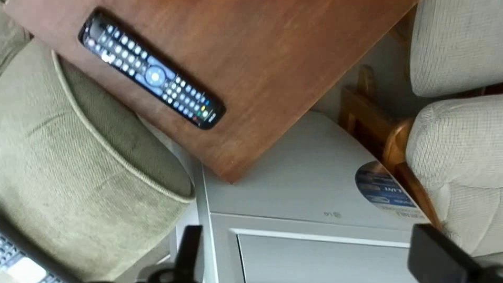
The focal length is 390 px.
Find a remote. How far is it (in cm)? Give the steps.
Pixel: (108, 37)
Edges: (85, 22), (219, 119)
Apparent size = √((219 - 85)² + (119 - 22)²) = 165 px
Actual size ≈ 20.9 cm
Depth = focal length · actual size / apparent size = 390 · 20.9 / 165 = 49.4 cm
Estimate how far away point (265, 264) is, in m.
0.53
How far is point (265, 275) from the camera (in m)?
0.52
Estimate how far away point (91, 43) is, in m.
0.47
